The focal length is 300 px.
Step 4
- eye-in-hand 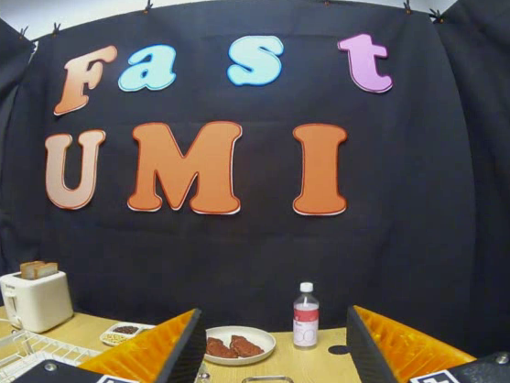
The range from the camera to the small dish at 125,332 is 0.64 meters.
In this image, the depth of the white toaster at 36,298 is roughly 0.53 meters.
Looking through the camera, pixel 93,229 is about 0.85 meters away.
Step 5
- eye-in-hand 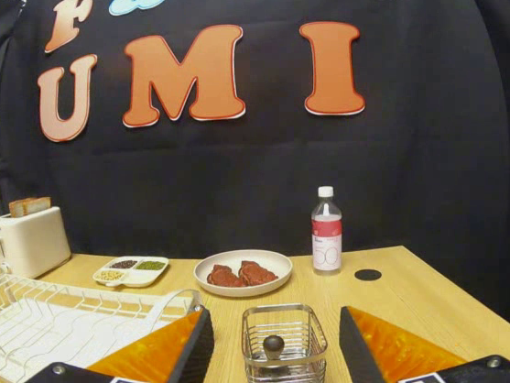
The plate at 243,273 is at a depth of 0.57 meters.
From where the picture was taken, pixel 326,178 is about 0.71 meters away.
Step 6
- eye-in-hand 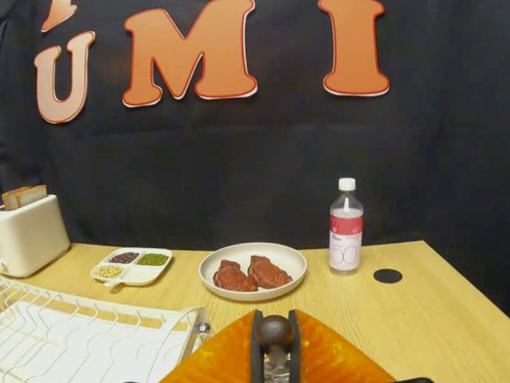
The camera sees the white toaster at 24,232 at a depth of 0.48 meters.
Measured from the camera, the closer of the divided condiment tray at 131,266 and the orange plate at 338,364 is the orange plate.
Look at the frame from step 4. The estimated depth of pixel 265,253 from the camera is 0.80 meters.
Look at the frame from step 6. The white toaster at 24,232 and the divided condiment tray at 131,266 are 0.26 meters apart.
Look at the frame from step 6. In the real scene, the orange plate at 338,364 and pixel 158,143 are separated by 0.69 meters, point to point.
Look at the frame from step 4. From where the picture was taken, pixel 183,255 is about 0.81 meters away.
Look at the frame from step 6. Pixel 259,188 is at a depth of 0.67 meters.
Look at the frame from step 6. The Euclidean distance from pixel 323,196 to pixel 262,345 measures 0.57 meters.
